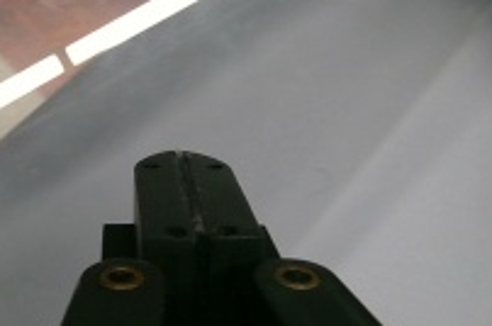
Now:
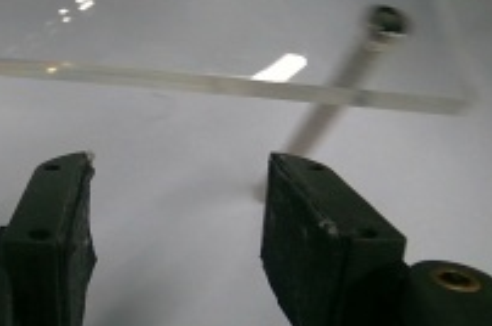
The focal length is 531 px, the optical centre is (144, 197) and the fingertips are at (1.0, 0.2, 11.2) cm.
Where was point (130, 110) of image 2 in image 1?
[290, 180]
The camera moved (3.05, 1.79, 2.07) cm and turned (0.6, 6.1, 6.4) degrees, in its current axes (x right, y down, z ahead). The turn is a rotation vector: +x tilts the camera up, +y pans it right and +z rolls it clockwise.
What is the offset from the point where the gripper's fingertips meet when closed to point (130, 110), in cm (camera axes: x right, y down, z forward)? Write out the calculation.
Match in image 1: (290, 180)
Lens distortion: small
Corrected for the turn = (290, 180) rotated by (-0.6, -6.1, -6.4) degrees = (228, 173)
Shift in x = 228 - 130 = 98 px
Pixels from centre = 228 - 144 = 84 px
Depth = (focal length * move right - pixels from centre * move ahead) / shift = (531 * 3.05 - 84 * 2.07) / 98 = (1619.55 - 173.88) / 98 = 1445.67 / 98 = 14.8 cm
Right of the camera = (x - centre x) * depth / focal length = (130 - 144) * 14.8 / 531 = -0.4 cm
Down from the camera = (y - centre y) * depth / focal length = (110 - 197) * 14.8 / 531 = -2.4 cm
From the fingertips = (right, down, depth) - fingertips = (-0.4, -2.4, 14.8) - (1.0, 0.2, 11.2) = (-1.4, -2.6, 3.6) cm
Is that point where the fingertips would close? no
